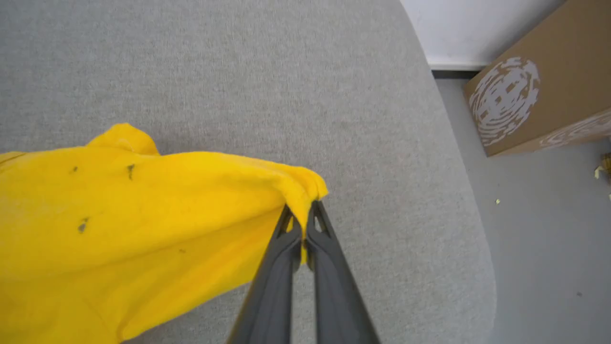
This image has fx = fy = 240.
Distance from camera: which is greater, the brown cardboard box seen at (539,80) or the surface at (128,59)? the brown cardboard box seen at (539,80)
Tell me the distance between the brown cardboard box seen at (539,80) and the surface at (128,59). about 78.4 cm
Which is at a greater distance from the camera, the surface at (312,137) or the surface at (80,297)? the surface at (312,137)
